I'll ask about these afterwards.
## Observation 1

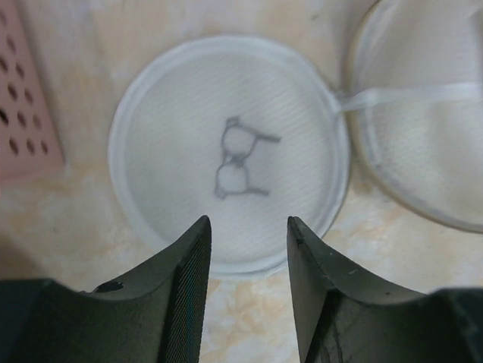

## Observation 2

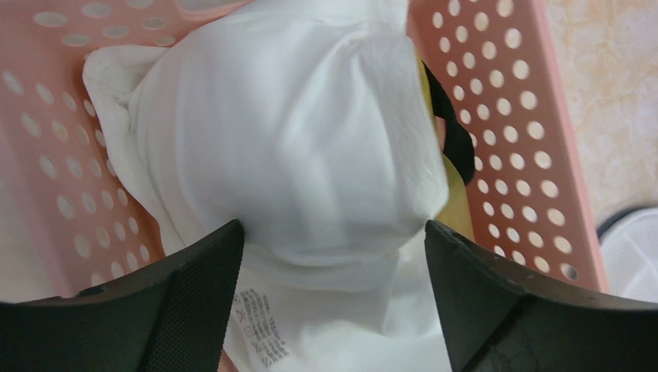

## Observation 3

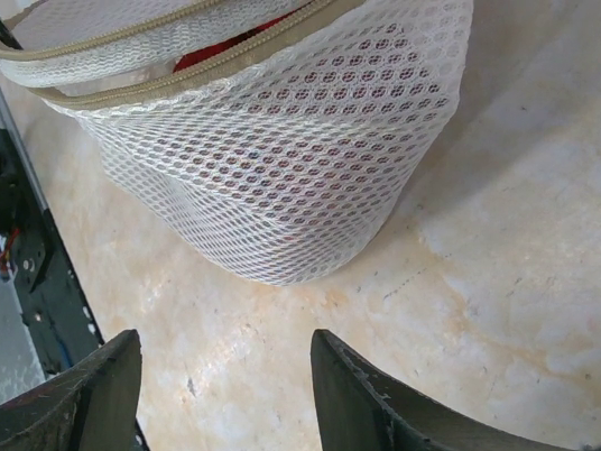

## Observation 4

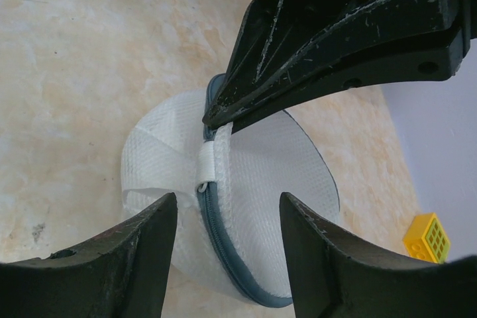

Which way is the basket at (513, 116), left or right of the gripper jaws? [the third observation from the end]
Looks like right.
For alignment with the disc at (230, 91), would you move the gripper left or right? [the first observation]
The disc at (230, 91)? left.
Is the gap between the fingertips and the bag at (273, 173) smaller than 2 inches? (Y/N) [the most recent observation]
N
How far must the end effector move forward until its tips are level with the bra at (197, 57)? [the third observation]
About 1.6 inches, forward only.
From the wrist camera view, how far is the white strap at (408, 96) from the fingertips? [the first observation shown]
5.5 inches.
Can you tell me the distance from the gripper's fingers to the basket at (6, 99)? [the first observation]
That's about 5.5 inches.
